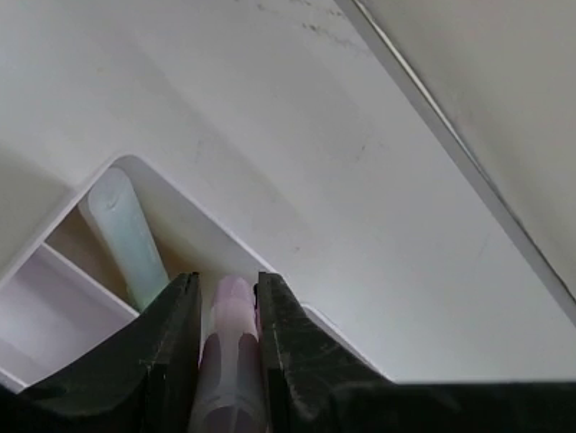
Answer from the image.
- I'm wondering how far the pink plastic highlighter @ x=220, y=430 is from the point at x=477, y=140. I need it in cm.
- Roughly 44.5 cm.
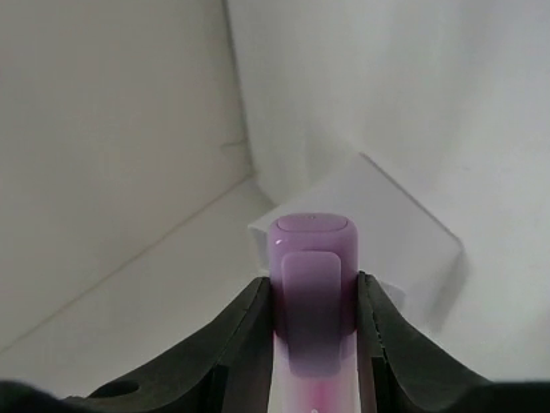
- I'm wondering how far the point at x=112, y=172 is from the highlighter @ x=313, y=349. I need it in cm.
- Roughly 62.5 cm.
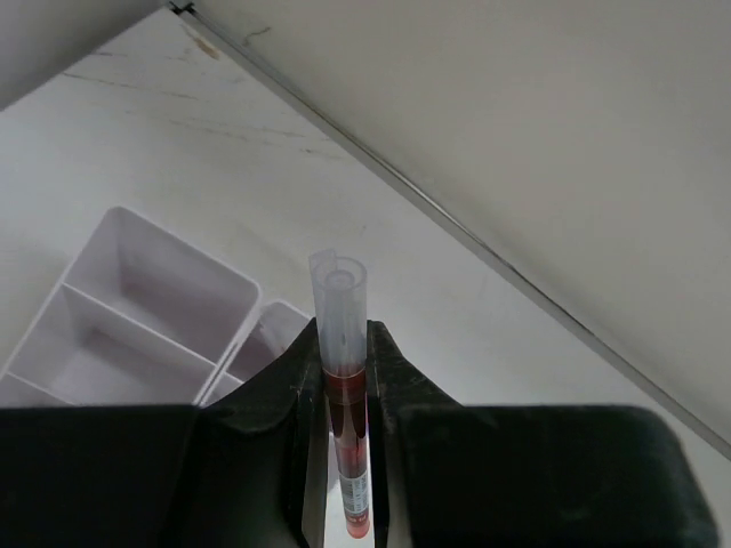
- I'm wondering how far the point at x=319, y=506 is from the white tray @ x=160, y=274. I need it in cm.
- Roughly 24.0 cm.
